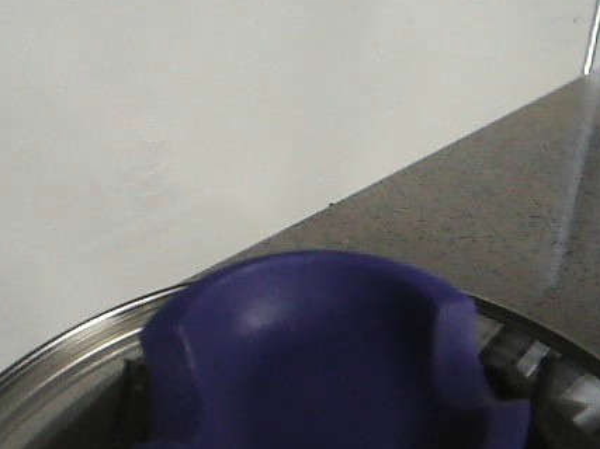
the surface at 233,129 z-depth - 405mm
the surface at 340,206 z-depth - 492mm
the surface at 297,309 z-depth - 123mm
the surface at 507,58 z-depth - 564mm
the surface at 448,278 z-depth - 427mm
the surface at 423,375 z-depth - 110mm
